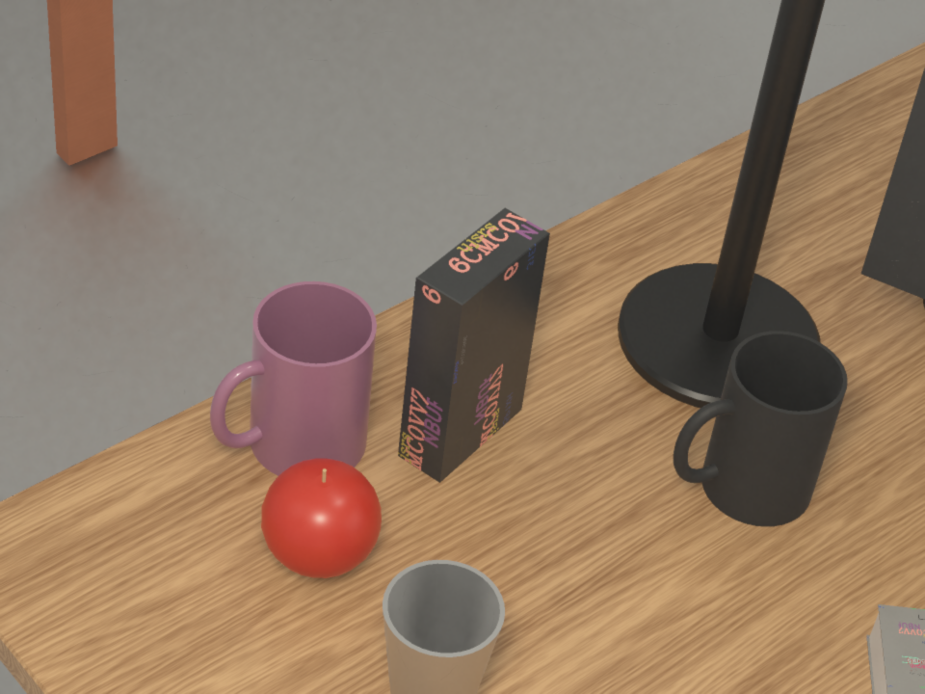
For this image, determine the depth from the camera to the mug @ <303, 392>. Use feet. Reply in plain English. Close to 4.3 ft.
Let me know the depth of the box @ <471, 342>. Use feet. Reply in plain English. That's 4.3 ft.
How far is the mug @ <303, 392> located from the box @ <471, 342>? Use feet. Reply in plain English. approx 0.4 ft
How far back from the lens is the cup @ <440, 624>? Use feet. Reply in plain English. It's 4.1 ft away.
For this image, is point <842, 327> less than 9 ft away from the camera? yes
